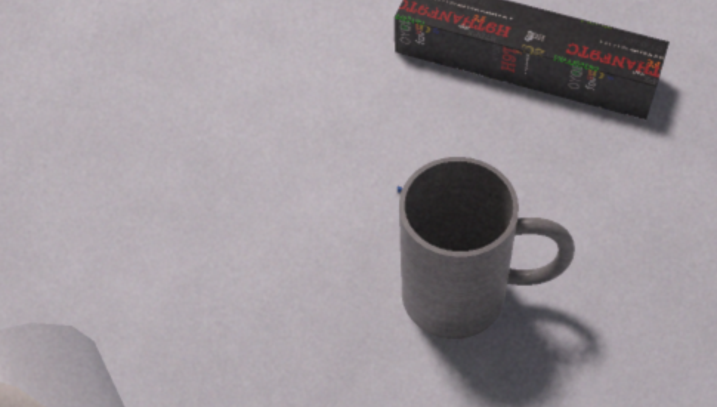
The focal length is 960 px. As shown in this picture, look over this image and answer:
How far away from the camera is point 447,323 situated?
57.6cm

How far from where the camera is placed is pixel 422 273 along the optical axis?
54.0cm

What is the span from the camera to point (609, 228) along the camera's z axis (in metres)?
0.631

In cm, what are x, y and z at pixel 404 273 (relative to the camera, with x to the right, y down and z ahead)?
(2.7, 4.1, 56.8)

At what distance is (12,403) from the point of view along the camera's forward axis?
14.89 inches

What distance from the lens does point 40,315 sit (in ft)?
2.028

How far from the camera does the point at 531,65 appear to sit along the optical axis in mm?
681

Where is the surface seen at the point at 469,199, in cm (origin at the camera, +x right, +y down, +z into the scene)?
(6.7, -0.3, 57.5)

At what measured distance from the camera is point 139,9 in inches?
30.07

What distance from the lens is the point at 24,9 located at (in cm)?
76.9

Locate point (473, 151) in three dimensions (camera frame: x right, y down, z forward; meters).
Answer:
(0.081, -0.036, 0.672)

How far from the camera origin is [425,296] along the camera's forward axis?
0.560m
